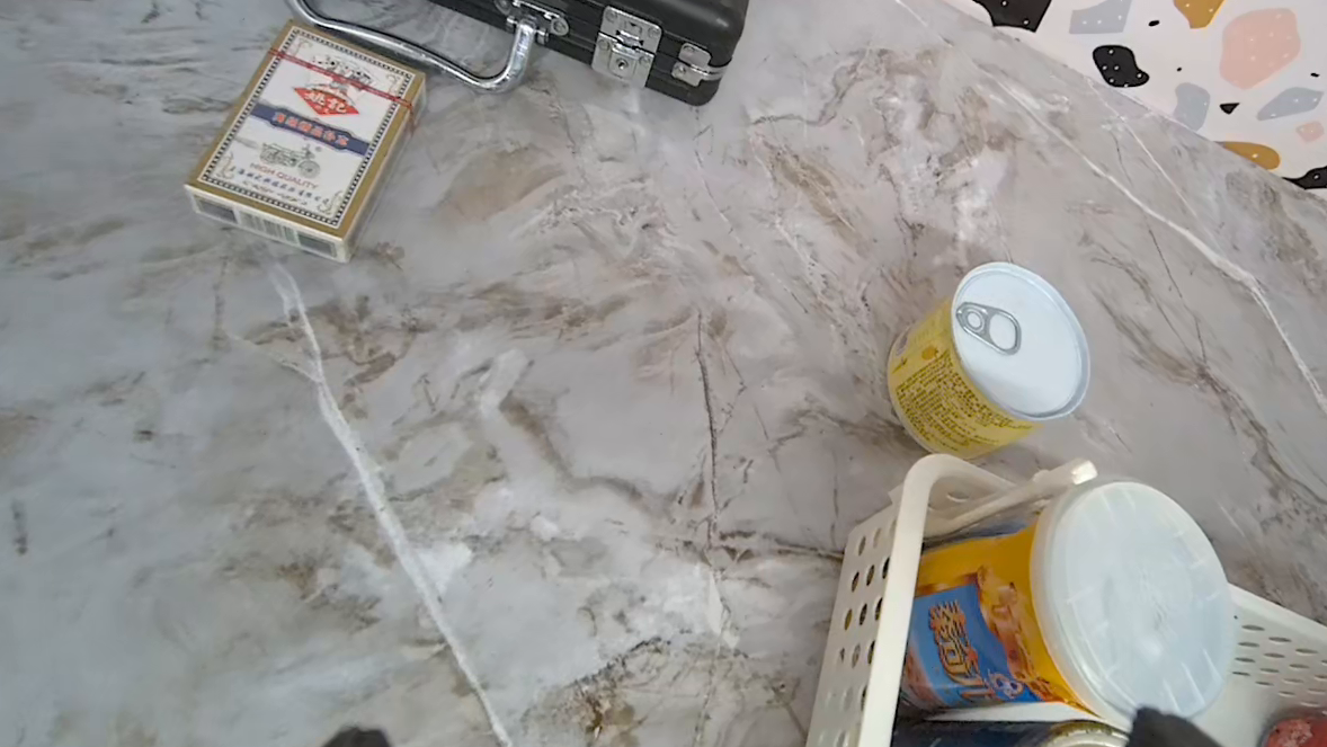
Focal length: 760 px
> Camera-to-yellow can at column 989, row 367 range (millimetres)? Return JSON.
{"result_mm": 340}
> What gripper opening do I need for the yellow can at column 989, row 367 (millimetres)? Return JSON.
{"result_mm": 95}
